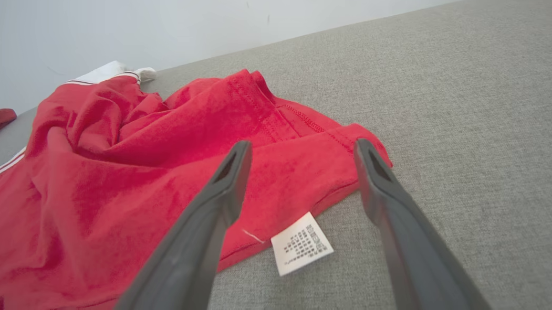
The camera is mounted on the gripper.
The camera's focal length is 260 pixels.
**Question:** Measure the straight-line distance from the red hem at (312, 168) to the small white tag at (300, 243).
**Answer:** 4.7 cm

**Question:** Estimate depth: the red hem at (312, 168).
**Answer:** 16.5 cm

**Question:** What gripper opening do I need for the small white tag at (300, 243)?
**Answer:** 2.9 cm

